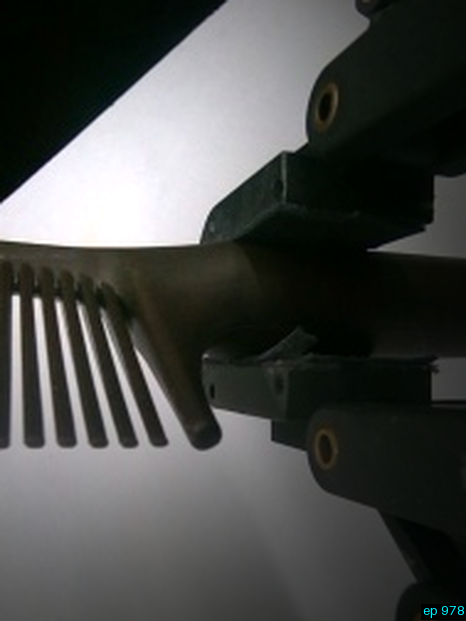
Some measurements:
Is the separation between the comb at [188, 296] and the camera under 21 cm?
yes
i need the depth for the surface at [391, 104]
about 6.4 cm
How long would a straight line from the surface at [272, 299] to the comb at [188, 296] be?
about 1.4 cm
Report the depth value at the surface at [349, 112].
about 7.2 cm
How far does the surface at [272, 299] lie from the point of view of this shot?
about 8.9 cm
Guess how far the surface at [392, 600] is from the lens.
about 16.3 cm
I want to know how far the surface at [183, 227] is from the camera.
about 31.0 cm
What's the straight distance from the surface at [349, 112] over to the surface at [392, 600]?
about 15.5 cm
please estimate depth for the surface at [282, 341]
about 9.0 cm
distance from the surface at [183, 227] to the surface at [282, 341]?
about 22.9 cm
